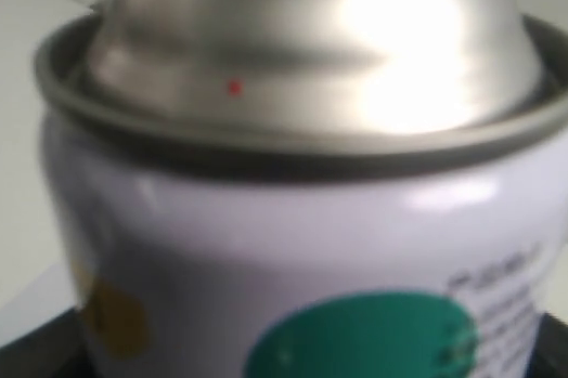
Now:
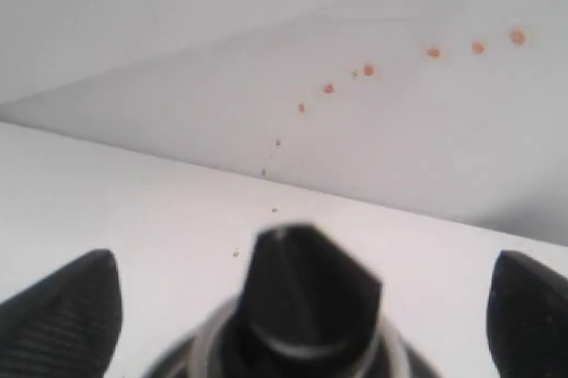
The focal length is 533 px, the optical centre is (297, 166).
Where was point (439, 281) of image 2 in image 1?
out of view
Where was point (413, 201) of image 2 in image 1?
out of view
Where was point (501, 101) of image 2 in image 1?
out of view
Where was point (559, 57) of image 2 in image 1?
out of view
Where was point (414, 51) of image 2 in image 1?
out of view
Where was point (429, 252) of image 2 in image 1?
out of view
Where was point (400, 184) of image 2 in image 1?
out of view
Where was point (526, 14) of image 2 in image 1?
out of view
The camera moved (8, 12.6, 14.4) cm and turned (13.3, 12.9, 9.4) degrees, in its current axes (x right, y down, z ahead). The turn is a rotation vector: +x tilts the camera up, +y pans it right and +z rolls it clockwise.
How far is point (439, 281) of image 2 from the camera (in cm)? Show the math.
Same point in image 1: out of view, so can't triangulate
Depth by eye ≈ 32.2 cm
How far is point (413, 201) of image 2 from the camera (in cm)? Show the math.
Same point in image 1: out of view, so can't triangulate
Depth by eye ≈ 38.0 cm
